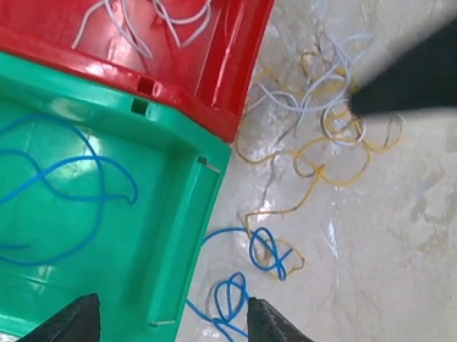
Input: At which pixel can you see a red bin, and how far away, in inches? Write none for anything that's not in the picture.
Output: (230,61), 10.1 inches
